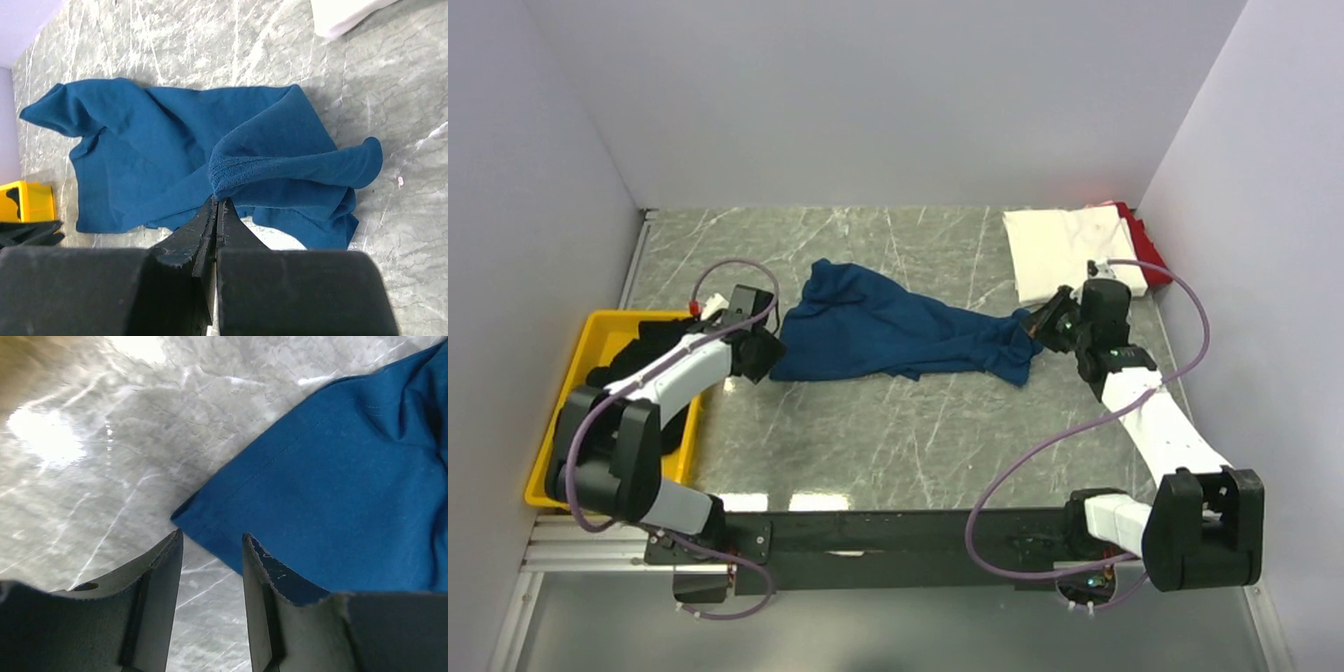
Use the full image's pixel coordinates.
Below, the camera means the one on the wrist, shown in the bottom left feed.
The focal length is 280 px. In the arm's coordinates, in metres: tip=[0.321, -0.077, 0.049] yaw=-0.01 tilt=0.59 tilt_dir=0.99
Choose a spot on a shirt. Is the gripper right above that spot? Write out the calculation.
Shirt: pixel (336, 490)
Spot straight below the gripper: (195, 512)
Error right in the image ≈ 0.108 m
Error up in the image ≈ 0.006 m
Image right, in the arm's axes = (cos(yaw), sin(yaw)) = (cos(-0.01), sin(-0.01)) = (1.000, -0.010)
Image up, in the arm's axes = (-sin(yaw), cos(yaw)) = (0.010, 1.000)
Move = error right × image right + error up × image up = 0.108 × (1.000, -0.010) + 0.006 × (0.010, 1.000) = (0.108, 0.005) m
Goal = tip + move = (0.321, -0.077) + (0.108, 0.005) = (0.429, -0.072) m
Length of the move = √(0.108² + 0.005²) = 0.108 m
Lined up (within 0.02 m)? 0.108 ≥ 0.02, so no
